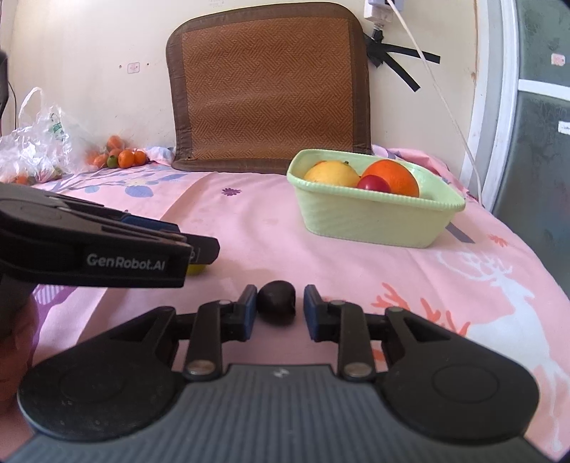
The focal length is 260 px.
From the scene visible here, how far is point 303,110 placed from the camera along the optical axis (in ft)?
1.467

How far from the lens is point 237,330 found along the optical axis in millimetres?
92

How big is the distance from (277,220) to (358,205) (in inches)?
3.38

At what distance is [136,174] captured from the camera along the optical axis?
1.351 ft

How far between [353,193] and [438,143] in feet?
1.388

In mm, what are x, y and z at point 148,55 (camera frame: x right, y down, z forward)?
(-272, -362, 420)

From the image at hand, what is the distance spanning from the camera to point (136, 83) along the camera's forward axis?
17.74 inches

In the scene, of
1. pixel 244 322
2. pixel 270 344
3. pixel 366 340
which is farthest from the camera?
pixel 270 344

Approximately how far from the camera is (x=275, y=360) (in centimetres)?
12.4

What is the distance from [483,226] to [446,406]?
0.332 meters

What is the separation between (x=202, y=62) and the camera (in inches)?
16.56

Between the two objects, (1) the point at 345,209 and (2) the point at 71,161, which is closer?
(1) the point at 345,209

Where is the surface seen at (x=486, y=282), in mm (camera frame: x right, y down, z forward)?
(182, 47, 177)

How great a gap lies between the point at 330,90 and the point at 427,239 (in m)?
0.334

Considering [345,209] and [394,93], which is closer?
[345,209]

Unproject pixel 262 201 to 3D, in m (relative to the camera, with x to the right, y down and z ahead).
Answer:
(-0.019, -0.031, 0.301)

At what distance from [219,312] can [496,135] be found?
0.558 m

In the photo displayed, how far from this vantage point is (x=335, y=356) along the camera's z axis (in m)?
0.128

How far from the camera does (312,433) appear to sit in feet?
0.123

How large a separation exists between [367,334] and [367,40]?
51.2cm

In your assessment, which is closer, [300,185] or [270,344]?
[270,344]

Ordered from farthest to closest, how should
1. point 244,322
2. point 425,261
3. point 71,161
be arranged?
point 71,161 > point 425,261 > point 244,322

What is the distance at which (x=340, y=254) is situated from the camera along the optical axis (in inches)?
8.32
